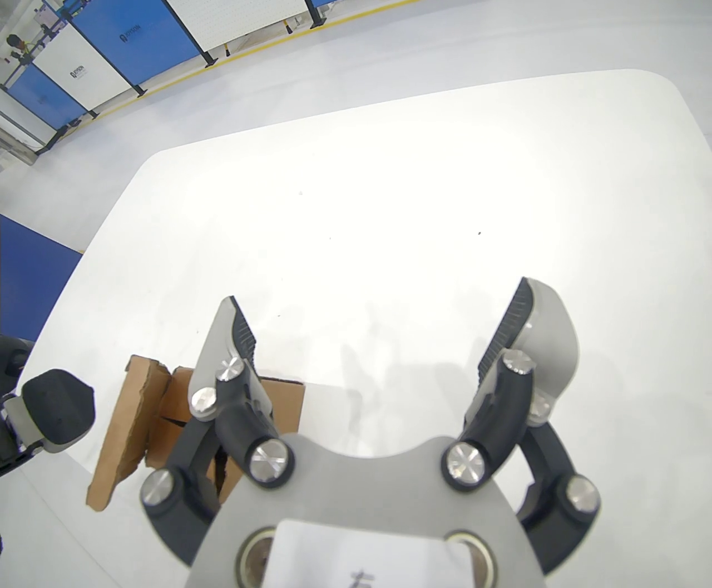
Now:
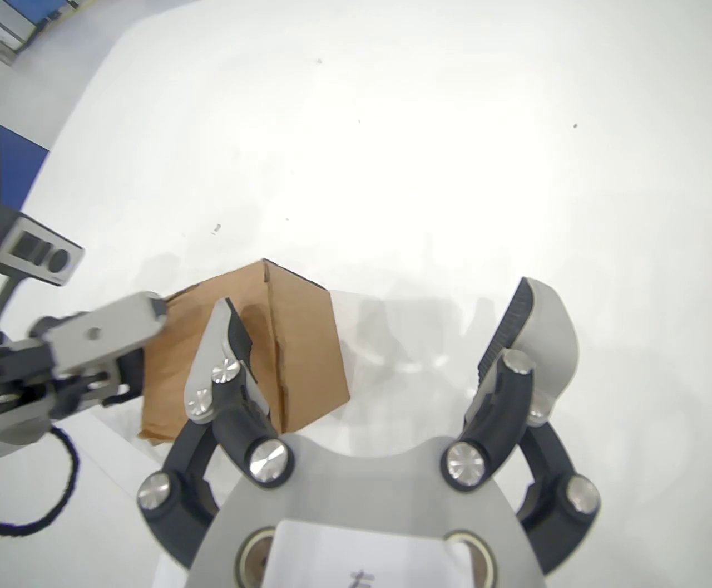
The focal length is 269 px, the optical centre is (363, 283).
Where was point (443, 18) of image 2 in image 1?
[383, 160]
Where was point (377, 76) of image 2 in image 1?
[339, 205]
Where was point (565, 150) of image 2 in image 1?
[471, 254]
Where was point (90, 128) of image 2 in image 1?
[119, 242]
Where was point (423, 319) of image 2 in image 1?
[380, 390]
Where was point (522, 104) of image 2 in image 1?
[439, 222]
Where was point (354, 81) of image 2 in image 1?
[323, 209]
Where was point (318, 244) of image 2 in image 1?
[301, 335]
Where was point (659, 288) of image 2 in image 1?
hidden
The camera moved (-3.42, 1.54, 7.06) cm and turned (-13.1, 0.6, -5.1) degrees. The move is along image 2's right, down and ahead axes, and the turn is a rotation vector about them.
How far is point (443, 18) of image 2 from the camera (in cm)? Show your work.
In image 1: (383, 160)
Lens distortion: too large to triangulate
Depth ~ 24.9 cm
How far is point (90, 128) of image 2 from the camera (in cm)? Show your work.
In image 1: (119, 242)
Lens distortion: too large to triangulate
Depth ~ 38.3 cm
